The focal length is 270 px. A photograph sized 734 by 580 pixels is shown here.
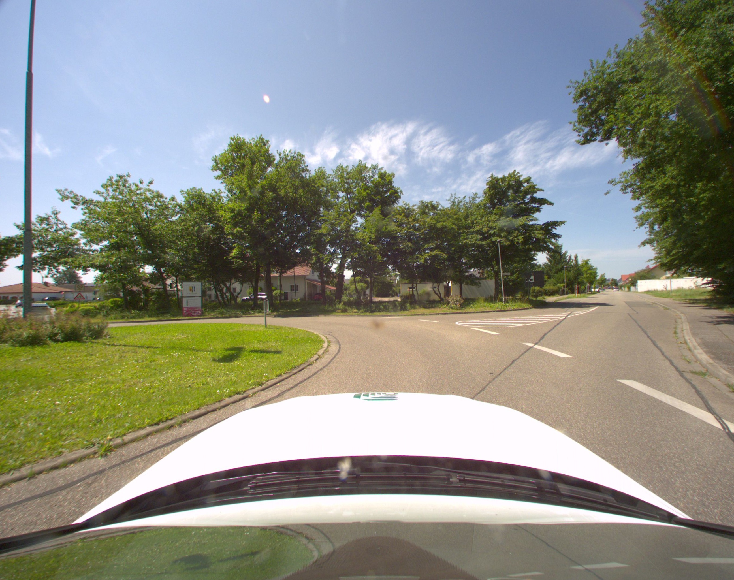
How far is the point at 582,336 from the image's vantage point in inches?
325

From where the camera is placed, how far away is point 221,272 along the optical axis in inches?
967

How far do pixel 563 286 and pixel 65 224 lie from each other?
6408 centimetres

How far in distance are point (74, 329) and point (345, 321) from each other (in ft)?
31.3

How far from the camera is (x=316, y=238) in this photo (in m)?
23.1

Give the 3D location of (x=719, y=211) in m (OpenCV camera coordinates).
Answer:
(16.36, -3.60, 12.95)

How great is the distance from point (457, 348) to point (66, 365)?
7.94 meters

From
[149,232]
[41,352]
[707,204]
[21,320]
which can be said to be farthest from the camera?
[149,232]

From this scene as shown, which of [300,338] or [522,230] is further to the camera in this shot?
[522,230]

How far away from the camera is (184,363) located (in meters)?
5.43

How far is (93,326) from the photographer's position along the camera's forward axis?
7.12 meters

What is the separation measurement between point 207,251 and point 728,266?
3282cm

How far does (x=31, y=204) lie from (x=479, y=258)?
24.7 metres

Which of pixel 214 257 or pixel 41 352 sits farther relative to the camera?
pixel 214 257

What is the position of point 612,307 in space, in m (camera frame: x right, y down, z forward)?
(16.52, 1.29, 18.83)

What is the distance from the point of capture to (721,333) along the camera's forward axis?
8.04 metres

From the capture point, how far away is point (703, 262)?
55.7 feet

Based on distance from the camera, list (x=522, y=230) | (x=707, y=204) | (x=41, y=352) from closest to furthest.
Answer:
(x=41, y=352)
(x=707, y=204)
(x=522, y=230)

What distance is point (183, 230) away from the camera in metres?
20.0

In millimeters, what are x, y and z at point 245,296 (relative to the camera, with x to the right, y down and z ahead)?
(-20392, 1346, 44371)

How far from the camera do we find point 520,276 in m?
39.0

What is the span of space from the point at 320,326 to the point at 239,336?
4420 millimetres

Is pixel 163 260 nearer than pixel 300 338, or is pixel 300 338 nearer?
pixel 300 338
